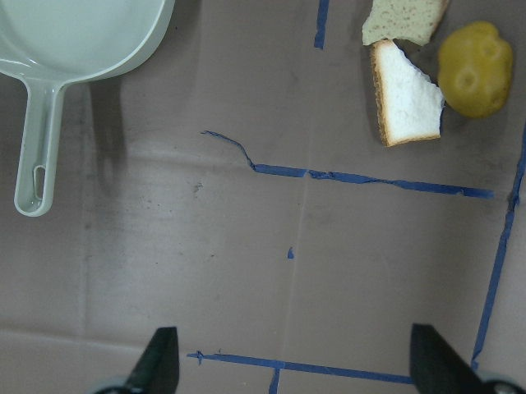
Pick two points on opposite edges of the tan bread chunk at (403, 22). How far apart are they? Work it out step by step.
Physical span ~ 7.6 cm
Opposite edges: (364, 22), (439, 22)
Span in the image = 439 - 364 = 75 px
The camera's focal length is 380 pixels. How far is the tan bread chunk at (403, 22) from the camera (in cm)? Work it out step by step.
Distance = focal length * physical span / span in the image = 380 * 7.6 / 75 = 38.5 cm
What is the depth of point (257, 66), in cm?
41.3
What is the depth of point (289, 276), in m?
0.45
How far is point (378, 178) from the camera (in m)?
0.43
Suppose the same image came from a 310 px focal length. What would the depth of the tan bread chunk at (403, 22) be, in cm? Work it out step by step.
Distance = focal length * physical span / span in the image = 310 * 7.6 / 75 = 31.4 cm
